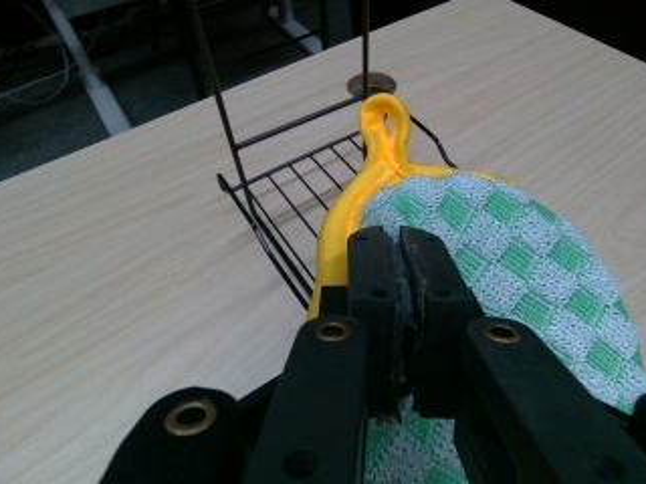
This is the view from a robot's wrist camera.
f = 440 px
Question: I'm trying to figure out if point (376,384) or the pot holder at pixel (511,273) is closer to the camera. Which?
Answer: point (376,384)

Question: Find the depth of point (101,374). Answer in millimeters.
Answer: ~273 mm

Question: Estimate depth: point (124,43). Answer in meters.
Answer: ~1.807 m

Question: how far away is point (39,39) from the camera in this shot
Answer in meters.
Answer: ~1.767 m

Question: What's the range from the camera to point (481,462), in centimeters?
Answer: ~6.8 cm

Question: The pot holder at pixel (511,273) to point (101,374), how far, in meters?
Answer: ~0.248 m

